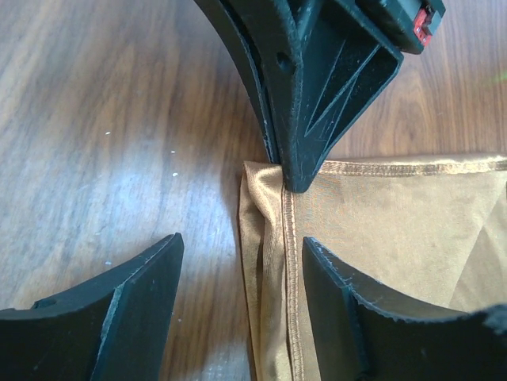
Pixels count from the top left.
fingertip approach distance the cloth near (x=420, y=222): 4.9 centimeters
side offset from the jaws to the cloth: right 12.4 centimeters
